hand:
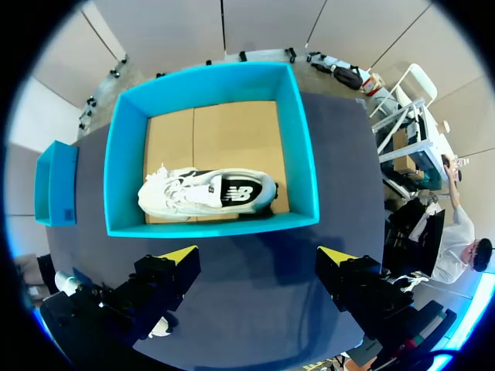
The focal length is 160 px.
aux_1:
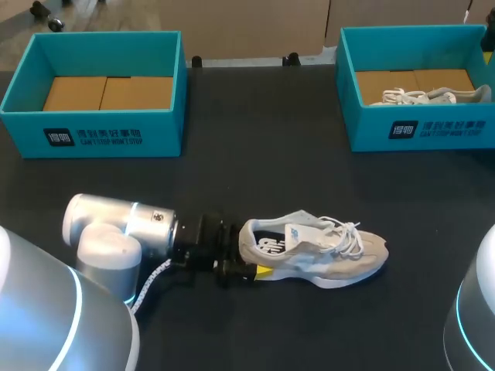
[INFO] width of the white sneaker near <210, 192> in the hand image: 7 centimeters.
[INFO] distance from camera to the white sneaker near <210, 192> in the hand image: 25 centimeters.
